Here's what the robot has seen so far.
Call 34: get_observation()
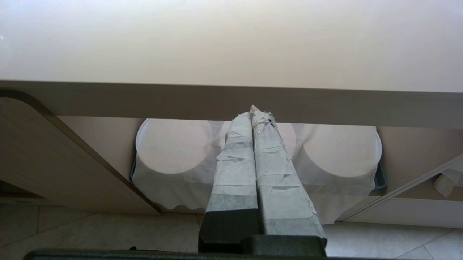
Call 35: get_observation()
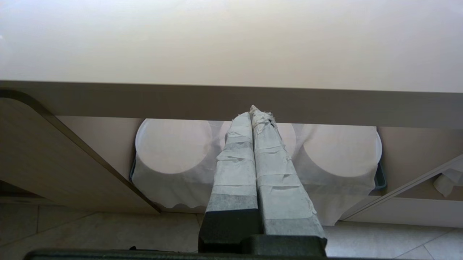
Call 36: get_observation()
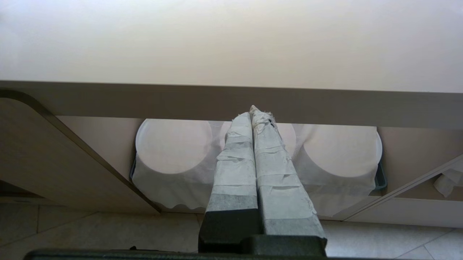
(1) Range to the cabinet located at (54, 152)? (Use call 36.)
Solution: 515 mm
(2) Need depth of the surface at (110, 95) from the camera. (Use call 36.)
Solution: 334 mm
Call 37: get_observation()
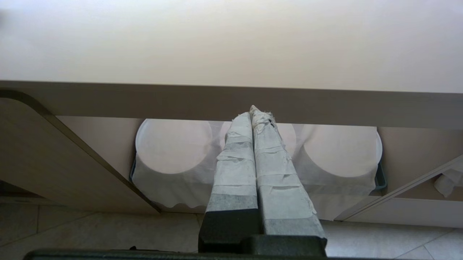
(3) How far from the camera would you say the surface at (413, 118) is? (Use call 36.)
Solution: 360 mm
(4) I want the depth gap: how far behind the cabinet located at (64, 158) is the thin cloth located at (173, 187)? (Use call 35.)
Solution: 190 mm
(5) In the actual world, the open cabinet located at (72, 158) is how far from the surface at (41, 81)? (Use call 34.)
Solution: 292 mm
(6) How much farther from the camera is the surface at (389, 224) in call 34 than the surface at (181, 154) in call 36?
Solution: 310 mm
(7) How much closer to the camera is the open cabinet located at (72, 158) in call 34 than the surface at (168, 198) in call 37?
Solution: 259 mm
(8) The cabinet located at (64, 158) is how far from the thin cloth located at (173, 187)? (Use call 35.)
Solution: 308 mm
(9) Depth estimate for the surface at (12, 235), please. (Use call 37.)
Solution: 1040 mm
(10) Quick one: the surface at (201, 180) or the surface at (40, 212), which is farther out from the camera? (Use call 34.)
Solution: The surface at (40, 212)
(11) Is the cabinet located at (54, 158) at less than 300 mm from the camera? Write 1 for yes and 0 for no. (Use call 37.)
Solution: 0
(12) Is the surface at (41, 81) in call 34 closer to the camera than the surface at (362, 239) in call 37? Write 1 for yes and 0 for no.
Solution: 1
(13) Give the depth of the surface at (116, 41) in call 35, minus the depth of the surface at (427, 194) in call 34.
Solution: -401 mm
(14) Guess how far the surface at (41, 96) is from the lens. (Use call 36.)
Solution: 349 mm
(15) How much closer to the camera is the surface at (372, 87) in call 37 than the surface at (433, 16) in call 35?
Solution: 69 mm
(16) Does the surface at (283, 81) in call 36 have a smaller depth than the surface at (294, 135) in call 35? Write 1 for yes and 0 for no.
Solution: 1
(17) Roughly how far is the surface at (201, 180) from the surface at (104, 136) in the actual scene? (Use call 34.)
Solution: 294 mm
